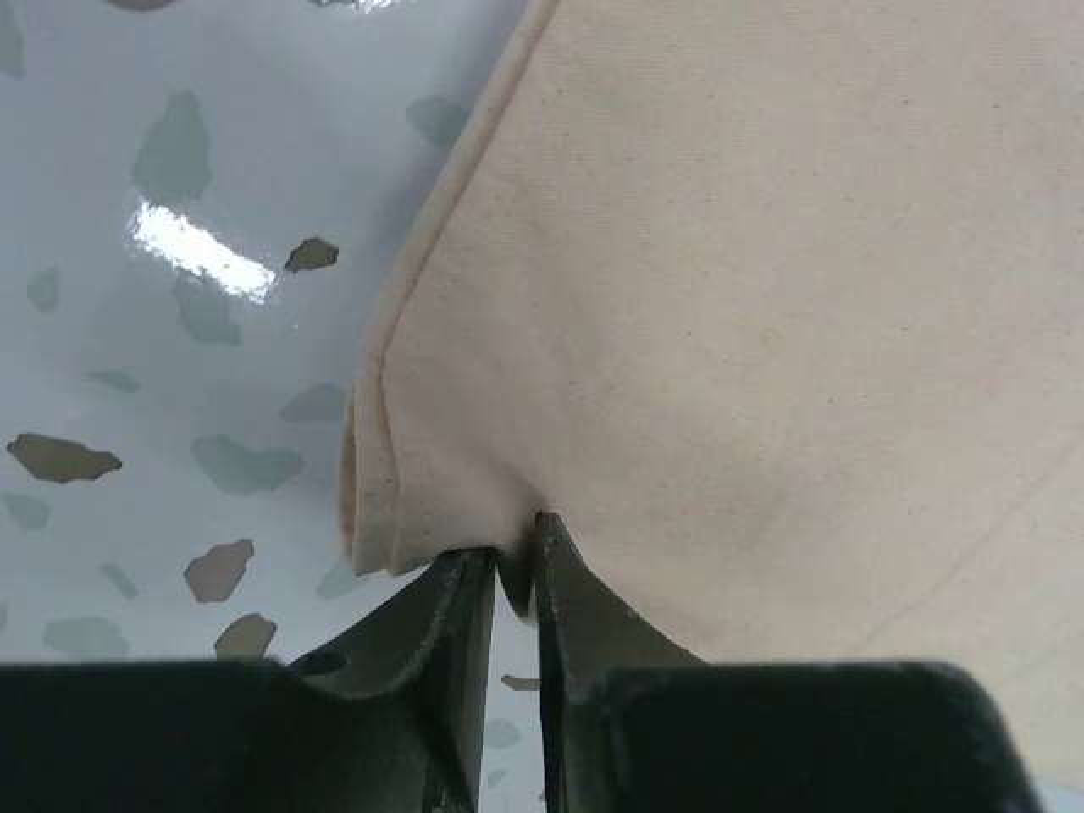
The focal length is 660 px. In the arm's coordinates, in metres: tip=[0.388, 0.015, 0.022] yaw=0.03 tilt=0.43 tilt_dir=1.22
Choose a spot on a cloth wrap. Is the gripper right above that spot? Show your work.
Cloth wrap: pixel (763, 305)
Where the gripper would land: (513, 506)
Offset right in the image ≈ 0.056 m
Offset up in the image ≈ 0.045 m
Image right, in the arm's axes = (cos(yaw), sin(yaw)) = (cos(0.03), sin(0.03)) = (1.000, 0.030)
Image up, in the arm's axes = (-sin(yaw), cos(yaw)) = (-0.030, 1.000)
Move = offset right × image right + offset up × image up = 0.056 × (1.000, 0.030) + 0.045 × (-0.030, 1.000) = (0.055, 0.047) m
New position = tip + move = (0.388, 0.015) + (0.055, 0.047) = (0.443, 0.062) m
Length of the move = √(0.055² + 0.047²) = 0.072 m
Lined up (within 0.02 m)? 0.072 ≥ 0.02, so no
